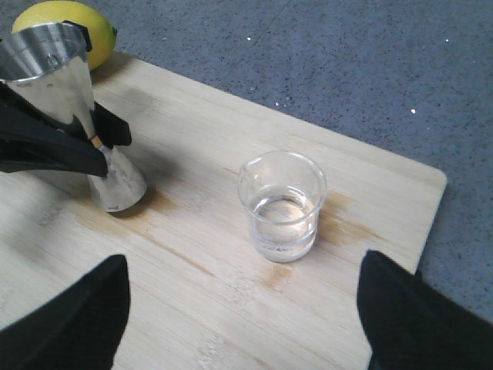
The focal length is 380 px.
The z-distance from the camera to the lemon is 12.6 inches.
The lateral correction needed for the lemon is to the left.
